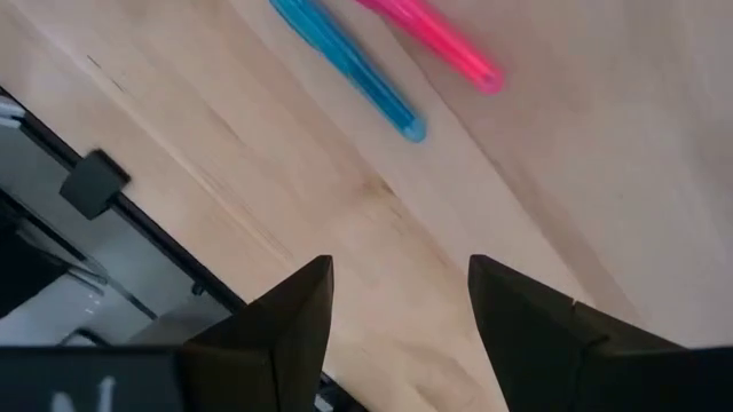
Query: Sideways and up-down adjustment to point the claw at the blue marker at pixel x=347, y=65?
Result: Just 19 millimeters to the left and 59 millimeters up.
Query: fingertips to the pink marker at pixel x=441, y=42 under 100 millimeters?
Result: yes
Query: Along the direction of approach, how far does the blue marker at pixel x=347, y=65 lie ahead of the tips?
Result: Still 64 millimeters.
